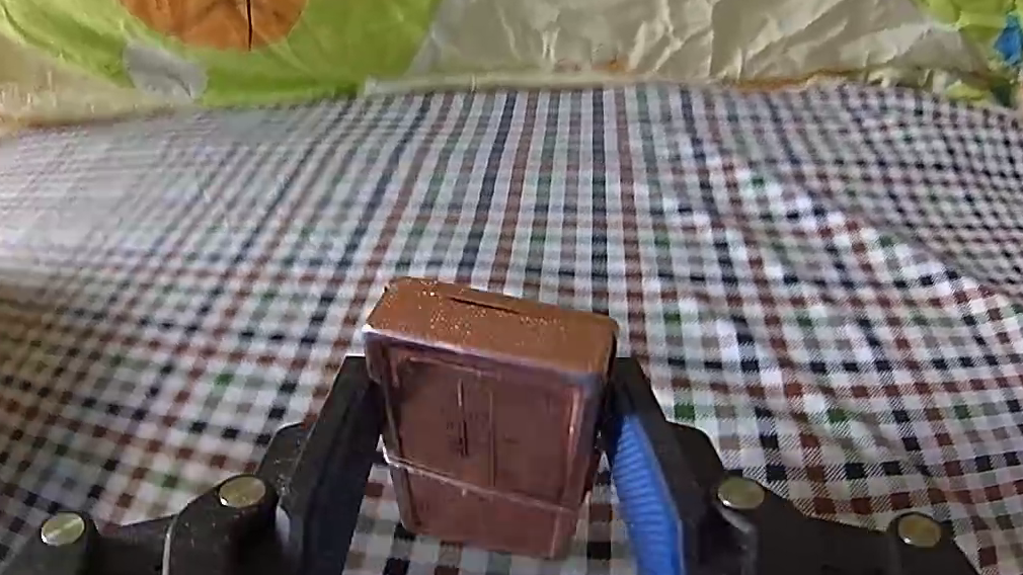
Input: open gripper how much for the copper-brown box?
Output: around 0.04 meters
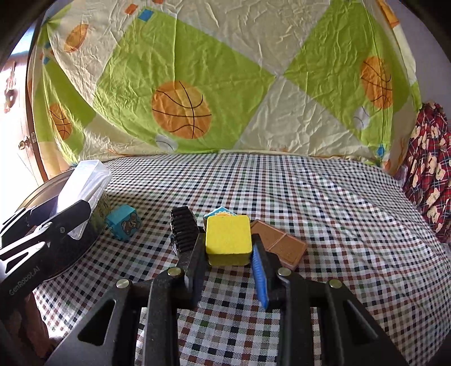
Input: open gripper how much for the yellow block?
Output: around 0.03 meters
